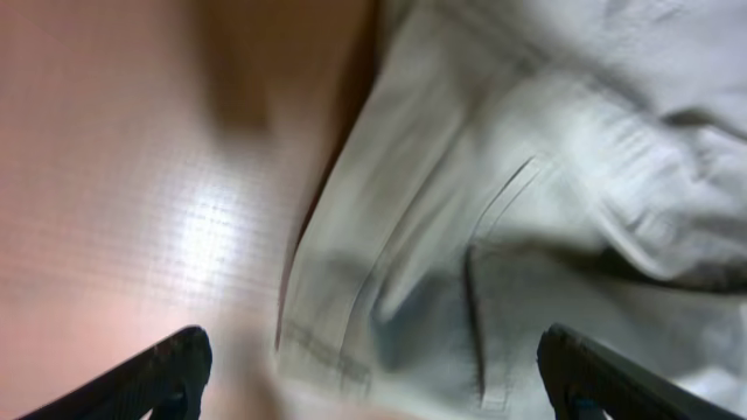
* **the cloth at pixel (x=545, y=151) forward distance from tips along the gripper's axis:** 11.9 centimeters
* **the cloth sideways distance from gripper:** 8.8 centimeters to the right
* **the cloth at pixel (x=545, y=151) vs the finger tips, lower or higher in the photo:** higher
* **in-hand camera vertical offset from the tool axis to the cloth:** 1.4 centimeters up
